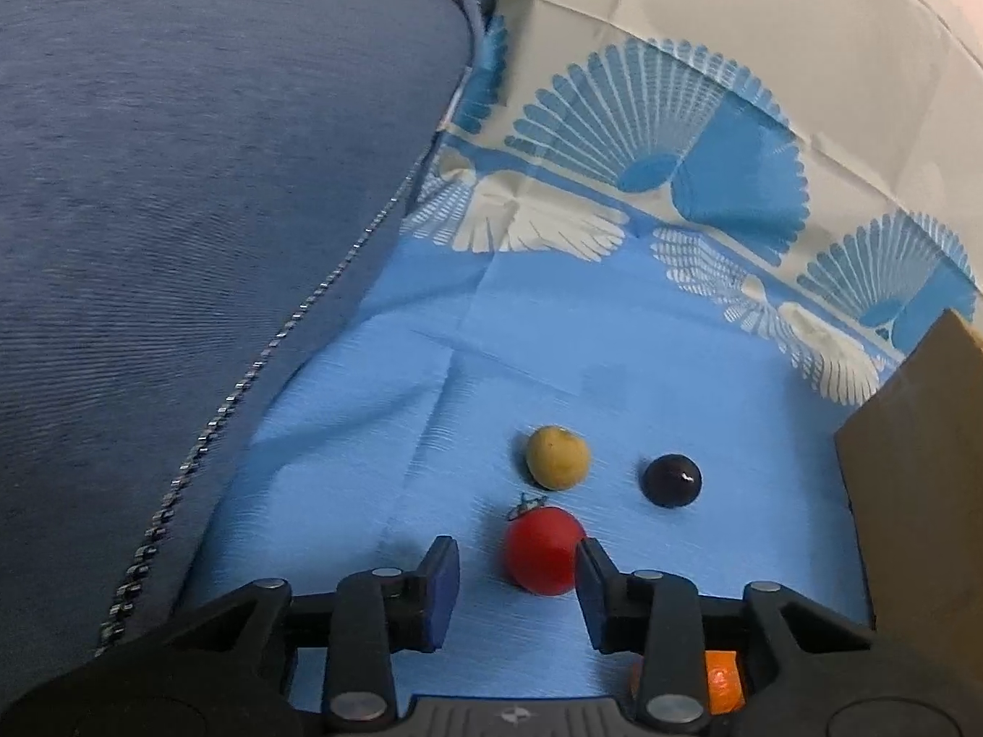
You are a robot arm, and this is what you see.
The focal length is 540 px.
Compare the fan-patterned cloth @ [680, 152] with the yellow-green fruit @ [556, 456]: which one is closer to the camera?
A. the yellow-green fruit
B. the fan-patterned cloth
A. the yellow-green fruit
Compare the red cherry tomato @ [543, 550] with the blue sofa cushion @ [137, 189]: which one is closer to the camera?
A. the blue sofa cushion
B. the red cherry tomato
A. the blue sofa cushion
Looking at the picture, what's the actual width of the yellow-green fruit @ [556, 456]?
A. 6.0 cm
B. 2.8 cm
B. 2.8 cm
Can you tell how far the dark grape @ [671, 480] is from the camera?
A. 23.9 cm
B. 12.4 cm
A. 23.9 cm
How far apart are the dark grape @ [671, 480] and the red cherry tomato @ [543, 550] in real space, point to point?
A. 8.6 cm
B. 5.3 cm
A. 8.6 cm
